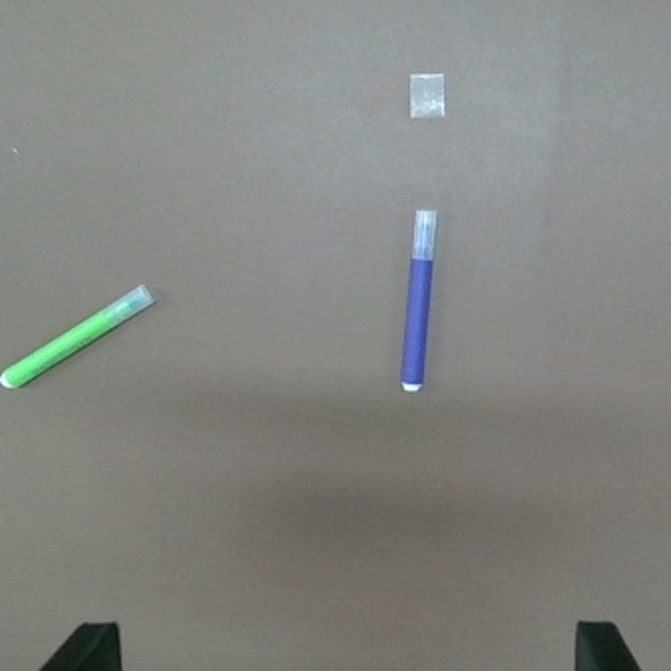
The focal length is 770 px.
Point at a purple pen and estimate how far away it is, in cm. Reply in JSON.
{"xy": [425, 220], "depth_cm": 55.7}
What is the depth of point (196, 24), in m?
0.546
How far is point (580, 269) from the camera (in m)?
0.560
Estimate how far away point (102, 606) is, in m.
0.612
